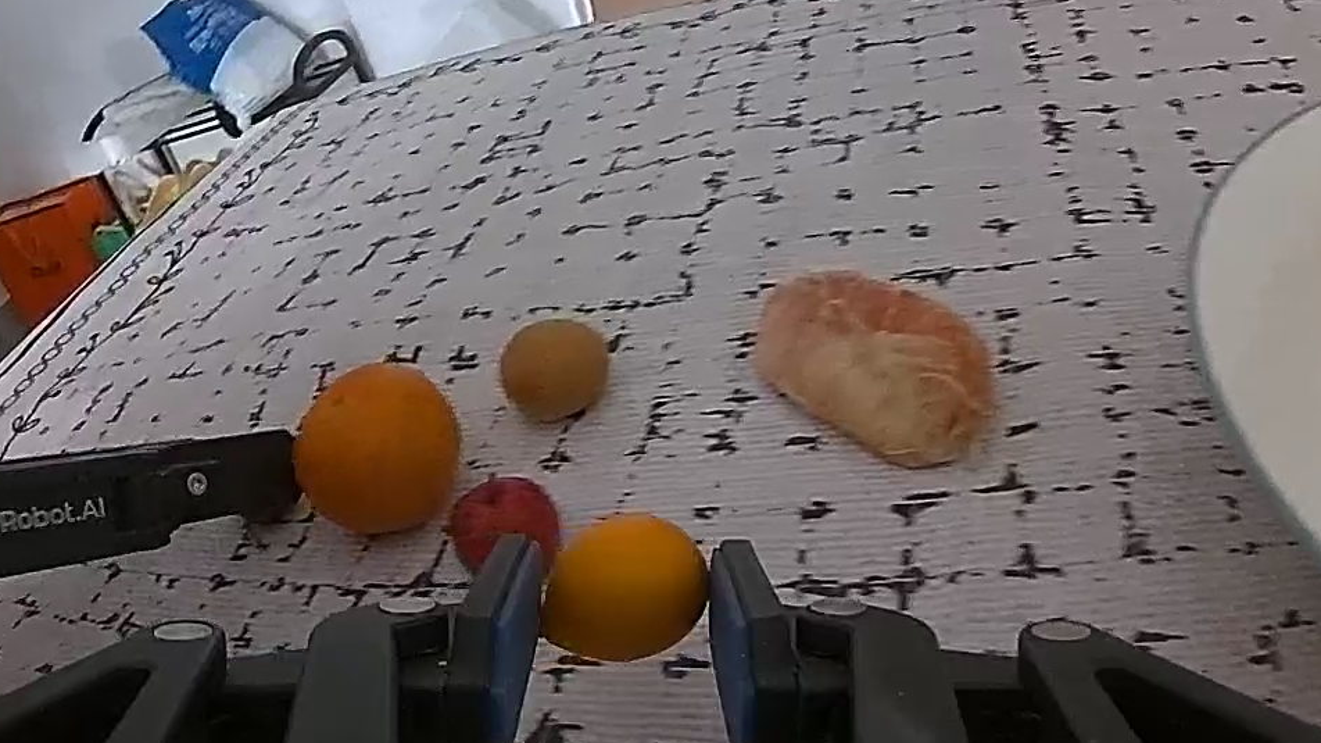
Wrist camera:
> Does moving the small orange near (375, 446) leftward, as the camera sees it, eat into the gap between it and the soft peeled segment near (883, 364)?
No
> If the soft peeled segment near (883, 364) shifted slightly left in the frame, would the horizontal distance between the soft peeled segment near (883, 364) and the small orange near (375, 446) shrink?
Yes
